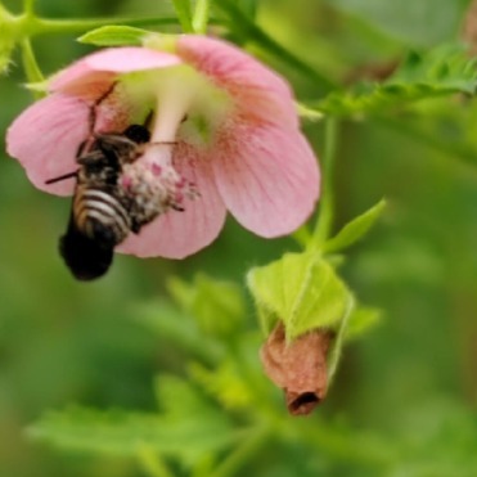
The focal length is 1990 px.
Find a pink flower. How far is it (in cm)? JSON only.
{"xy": [188, 138], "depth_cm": 17.3}
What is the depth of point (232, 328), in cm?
18.6
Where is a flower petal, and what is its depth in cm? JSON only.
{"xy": [241, 77], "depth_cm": 15.6}
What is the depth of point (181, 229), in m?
0.17
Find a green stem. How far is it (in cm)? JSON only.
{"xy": [94, 23], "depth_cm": 16.0}
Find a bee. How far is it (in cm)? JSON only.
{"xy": [106, 198], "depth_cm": 15.8}
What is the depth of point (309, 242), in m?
0.17
